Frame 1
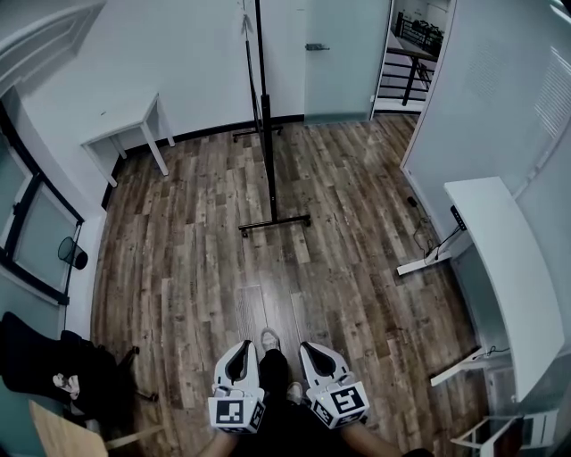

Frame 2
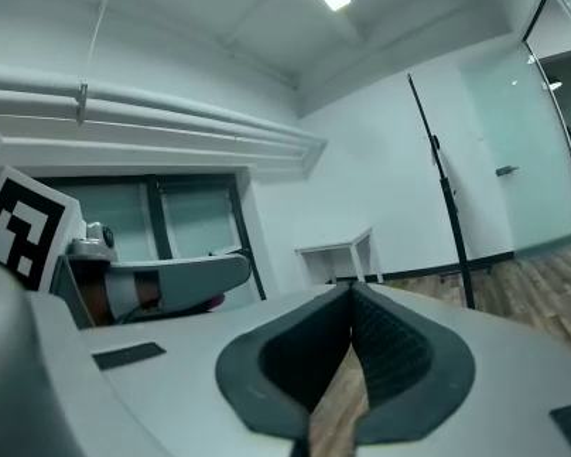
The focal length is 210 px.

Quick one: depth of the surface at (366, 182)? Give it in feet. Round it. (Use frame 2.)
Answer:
8ft
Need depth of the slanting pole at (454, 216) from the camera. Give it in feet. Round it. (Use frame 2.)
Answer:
3ft
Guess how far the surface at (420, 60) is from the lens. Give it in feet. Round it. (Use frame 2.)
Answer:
6ft
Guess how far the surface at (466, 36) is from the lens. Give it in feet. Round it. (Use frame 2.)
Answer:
4ft
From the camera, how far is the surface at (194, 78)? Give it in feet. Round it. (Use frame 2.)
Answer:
6ft
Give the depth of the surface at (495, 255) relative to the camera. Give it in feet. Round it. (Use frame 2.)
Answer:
6ft
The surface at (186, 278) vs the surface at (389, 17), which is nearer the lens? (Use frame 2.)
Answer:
the surface at (186, 278)
